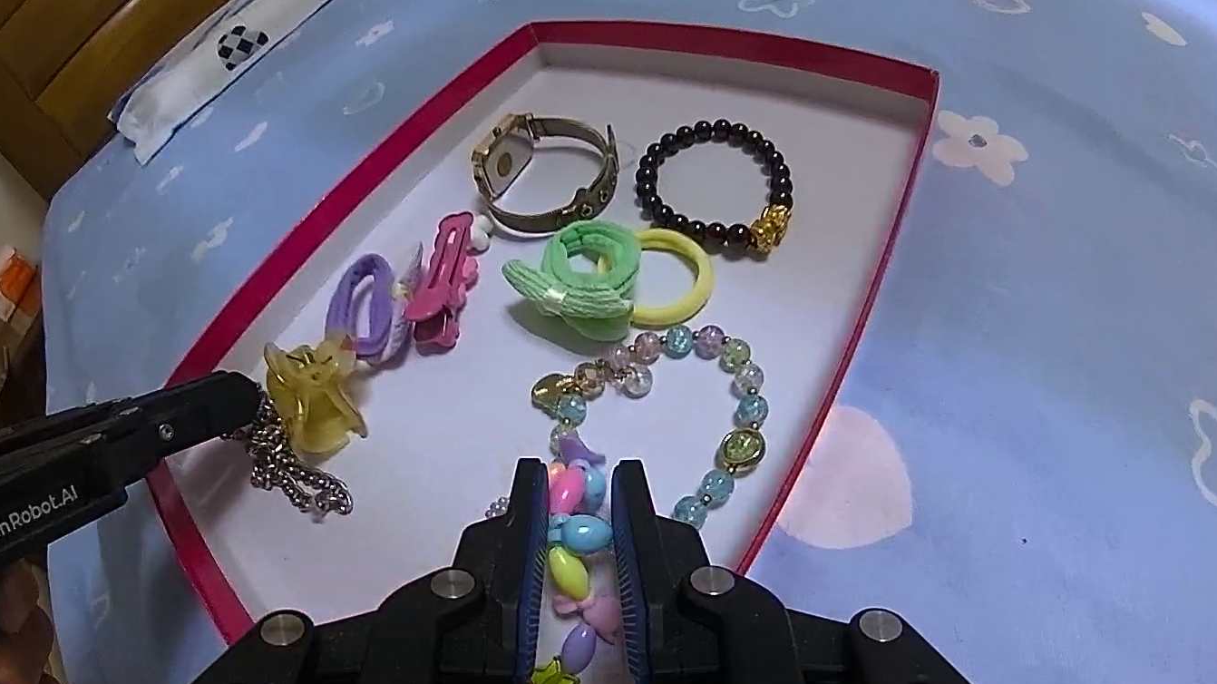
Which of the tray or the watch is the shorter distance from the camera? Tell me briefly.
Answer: the tray
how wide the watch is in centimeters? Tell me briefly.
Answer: Around 5.8 cm across.
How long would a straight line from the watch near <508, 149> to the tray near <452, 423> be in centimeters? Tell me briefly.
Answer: Roughly 11.8 cm in a straight line.
